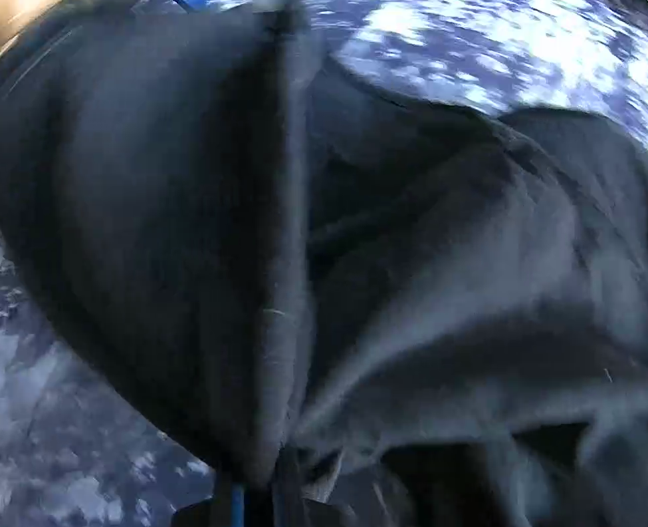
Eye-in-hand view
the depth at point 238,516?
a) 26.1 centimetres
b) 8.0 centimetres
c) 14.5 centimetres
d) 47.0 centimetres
b
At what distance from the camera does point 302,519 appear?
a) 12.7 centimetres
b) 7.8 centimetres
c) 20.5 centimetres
b
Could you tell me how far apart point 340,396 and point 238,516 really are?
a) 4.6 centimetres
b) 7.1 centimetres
a
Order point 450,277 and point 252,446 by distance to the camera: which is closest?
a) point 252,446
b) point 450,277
a
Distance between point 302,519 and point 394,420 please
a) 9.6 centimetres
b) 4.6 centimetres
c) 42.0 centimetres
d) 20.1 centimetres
b
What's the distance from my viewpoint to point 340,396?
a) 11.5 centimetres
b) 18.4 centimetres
a
